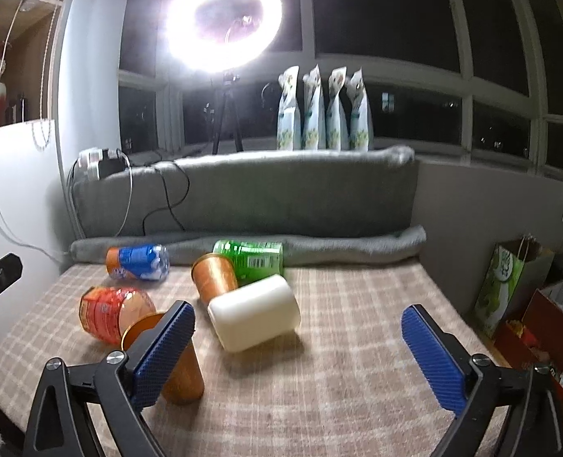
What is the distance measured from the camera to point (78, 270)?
1.532 ft

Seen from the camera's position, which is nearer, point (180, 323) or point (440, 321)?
point (180, 323)

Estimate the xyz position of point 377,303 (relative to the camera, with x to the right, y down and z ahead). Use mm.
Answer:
(142, 112, 346)

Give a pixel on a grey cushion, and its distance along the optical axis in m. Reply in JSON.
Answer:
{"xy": [249, 191], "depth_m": 0.483}

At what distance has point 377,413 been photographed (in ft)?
0.60

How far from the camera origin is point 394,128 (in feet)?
3.73

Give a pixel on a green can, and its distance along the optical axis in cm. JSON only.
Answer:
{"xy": [253, 257], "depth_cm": 40.8}

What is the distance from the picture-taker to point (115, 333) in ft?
0.77

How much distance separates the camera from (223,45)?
18.34 inches

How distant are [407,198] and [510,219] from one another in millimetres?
338

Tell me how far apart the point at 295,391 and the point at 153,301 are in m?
0.28

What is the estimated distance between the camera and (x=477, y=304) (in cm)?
54.3

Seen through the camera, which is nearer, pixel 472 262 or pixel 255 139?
pixel 472 262

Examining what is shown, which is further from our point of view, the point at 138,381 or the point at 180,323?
the point at 180,323

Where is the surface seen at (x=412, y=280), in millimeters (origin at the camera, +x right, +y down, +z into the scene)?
(221, 88, 383)

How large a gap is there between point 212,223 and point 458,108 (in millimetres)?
1403

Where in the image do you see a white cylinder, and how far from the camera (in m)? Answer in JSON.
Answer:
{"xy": [255, 319], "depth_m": 0.265}

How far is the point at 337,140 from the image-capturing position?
599 millimetres

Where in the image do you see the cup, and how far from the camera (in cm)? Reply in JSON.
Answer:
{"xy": [183, 374], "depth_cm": 19.5}

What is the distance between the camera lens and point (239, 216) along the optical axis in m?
0.50

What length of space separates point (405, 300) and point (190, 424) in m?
0.33
